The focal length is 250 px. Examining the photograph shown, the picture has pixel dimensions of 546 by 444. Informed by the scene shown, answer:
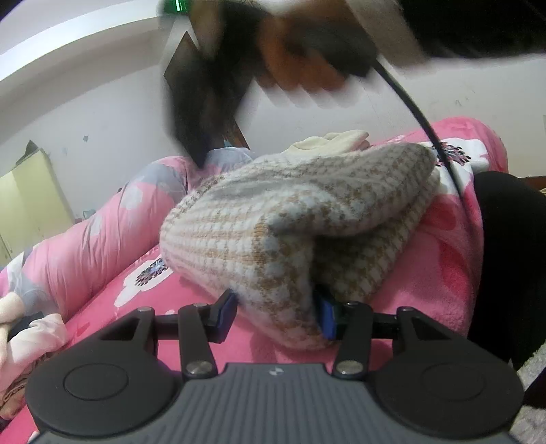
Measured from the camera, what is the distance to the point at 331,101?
4.694 ft

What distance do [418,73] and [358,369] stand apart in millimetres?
1421

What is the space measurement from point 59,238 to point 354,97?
62.35 inches

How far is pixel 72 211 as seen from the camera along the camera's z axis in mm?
2050

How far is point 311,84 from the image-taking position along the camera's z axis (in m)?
0.153

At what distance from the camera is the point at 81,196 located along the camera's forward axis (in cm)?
211.3

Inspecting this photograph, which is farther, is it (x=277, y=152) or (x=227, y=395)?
(x=277, y=152)

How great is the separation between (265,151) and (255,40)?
2.122m

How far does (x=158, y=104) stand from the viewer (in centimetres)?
261.2

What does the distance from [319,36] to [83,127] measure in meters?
3.091

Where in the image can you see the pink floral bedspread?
[191,300]

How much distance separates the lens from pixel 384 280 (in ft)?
0.551

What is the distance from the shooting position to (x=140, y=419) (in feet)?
0.124

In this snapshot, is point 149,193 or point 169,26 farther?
point 169,26

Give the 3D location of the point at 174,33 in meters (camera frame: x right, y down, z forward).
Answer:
(-1.100, -2.188, 2.010)

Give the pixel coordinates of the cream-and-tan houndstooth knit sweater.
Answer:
[300,218]

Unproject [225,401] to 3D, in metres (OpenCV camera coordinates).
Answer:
(-0.011, 0.039, 0.049)

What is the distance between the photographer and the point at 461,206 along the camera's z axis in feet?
0.669

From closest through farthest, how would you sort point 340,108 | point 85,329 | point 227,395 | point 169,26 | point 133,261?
point 227,395 < point 85,329 < point 133,261 < point 340,108 < point 169,26
